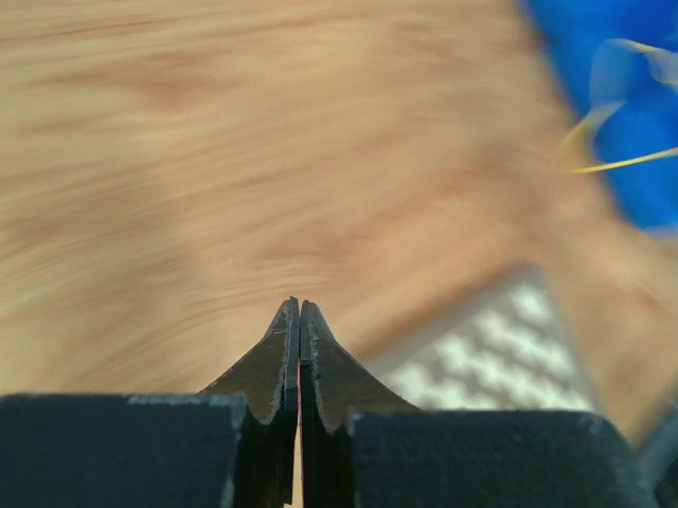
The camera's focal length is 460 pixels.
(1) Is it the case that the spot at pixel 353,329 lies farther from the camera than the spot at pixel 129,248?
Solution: Yes
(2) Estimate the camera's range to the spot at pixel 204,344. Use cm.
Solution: In this image, the depth of the spot at pixel 204,344 is roughly 35.7 cm.
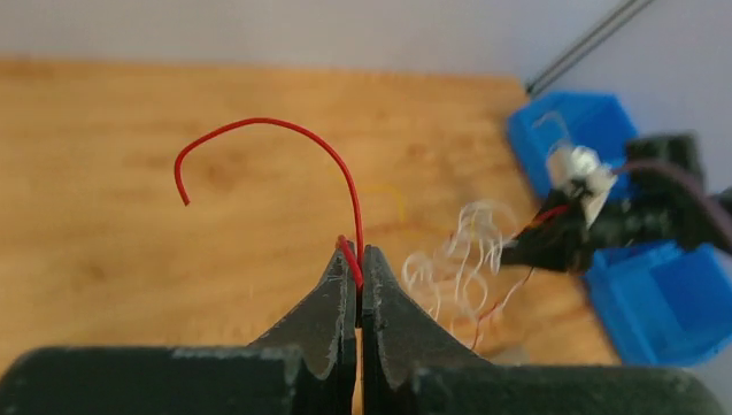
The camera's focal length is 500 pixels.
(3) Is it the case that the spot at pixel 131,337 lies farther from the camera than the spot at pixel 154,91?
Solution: No
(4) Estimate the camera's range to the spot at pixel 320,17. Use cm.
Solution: In this image, the depth of the spot at pixel 320,17 is roughly 61.7 cm.
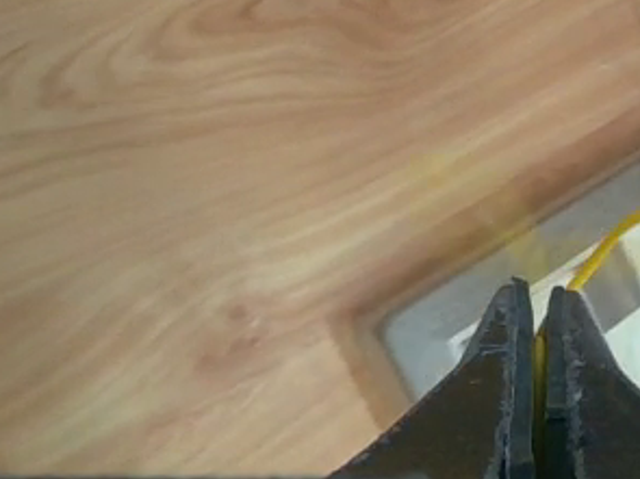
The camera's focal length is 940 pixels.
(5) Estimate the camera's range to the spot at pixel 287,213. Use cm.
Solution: In this image, the depth of the spot at pixel 287,213 is roughly 35.6 cm.
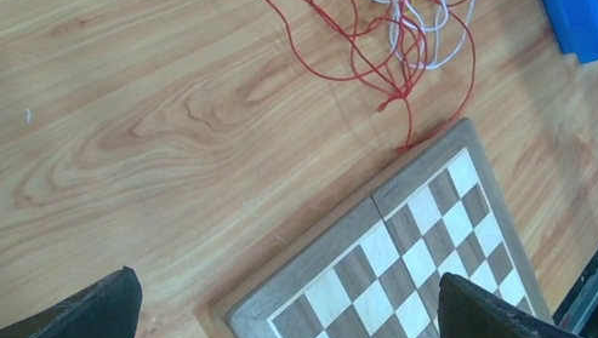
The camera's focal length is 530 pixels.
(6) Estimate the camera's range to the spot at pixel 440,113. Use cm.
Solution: In this image, the depth of the spot at pixel 440,113 is roughly 48.6 cm.
